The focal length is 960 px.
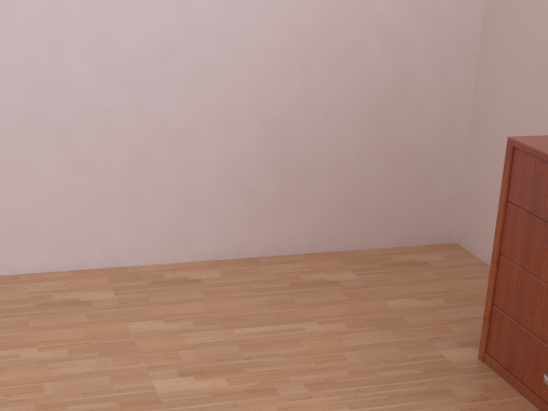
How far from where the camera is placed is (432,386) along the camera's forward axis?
2.46m

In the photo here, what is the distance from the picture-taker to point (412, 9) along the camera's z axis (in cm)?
324

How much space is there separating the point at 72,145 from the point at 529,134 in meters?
1.45

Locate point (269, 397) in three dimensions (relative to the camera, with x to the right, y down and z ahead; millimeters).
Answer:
(-12, 479, 2364)

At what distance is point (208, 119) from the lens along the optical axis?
313 cm

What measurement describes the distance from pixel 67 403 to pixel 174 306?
653mm

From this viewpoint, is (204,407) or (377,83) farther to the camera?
(377,83)

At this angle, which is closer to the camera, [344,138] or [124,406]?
[124,406]

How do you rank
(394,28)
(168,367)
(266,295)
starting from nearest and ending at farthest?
(168,367) < (266,295) < (394,28)

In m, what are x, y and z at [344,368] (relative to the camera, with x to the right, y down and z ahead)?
(0.19, 0.43, 2.54)

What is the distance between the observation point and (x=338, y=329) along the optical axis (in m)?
2.78

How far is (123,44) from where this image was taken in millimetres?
2968

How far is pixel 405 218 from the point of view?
11.4ft

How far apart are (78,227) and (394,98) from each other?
1.15 metres

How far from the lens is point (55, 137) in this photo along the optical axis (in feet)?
9.79

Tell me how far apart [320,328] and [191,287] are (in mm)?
483

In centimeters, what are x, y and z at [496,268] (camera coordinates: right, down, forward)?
(58, 17, 253)

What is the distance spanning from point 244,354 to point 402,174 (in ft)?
3.63

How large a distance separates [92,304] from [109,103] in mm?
637

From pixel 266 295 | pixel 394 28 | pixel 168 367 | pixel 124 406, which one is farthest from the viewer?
pixel 394 28

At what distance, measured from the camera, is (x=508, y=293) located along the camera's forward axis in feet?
8.16

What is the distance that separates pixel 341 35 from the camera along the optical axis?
10.4 ft

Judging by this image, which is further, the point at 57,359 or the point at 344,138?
the point at 344,138
